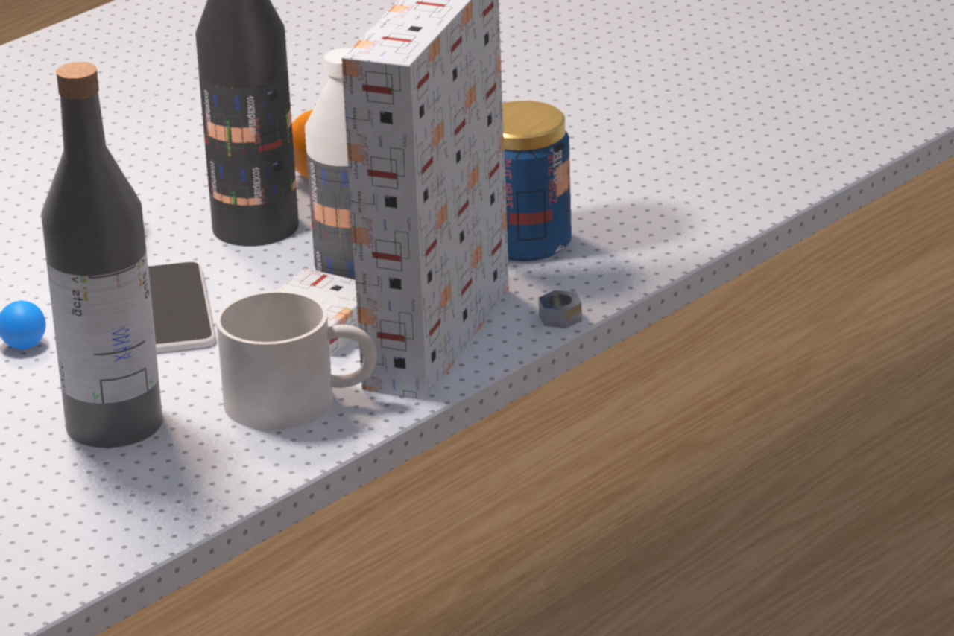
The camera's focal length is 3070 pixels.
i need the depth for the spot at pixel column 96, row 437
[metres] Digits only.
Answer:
2.36
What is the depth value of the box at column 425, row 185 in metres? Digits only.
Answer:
2.34
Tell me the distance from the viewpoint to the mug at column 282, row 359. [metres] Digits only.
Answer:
2.35
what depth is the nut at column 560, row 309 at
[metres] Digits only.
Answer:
2.49
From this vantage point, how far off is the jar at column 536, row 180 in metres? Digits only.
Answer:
2.56
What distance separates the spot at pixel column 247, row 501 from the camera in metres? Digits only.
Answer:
2.28
